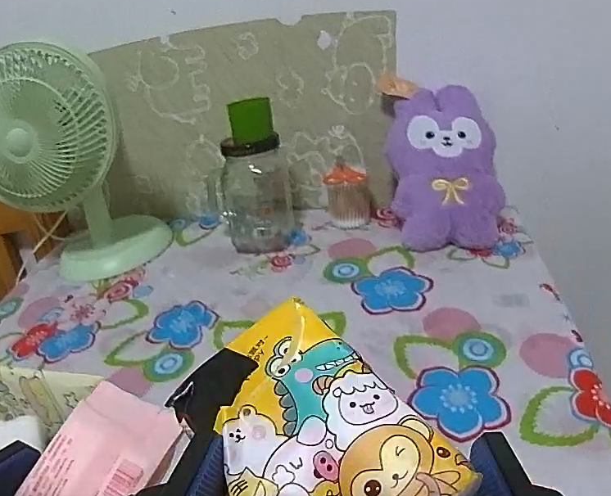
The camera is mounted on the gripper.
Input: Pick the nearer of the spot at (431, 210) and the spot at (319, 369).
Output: The spot at (319, 369), it seems.
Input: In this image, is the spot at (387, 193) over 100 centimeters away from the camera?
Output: no
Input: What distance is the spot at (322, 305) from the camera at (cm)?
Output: The depth is 50.6 centimeters.
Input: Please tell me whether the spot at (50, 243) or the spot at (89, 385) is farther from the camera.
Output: That would be the spot at (50, 243).
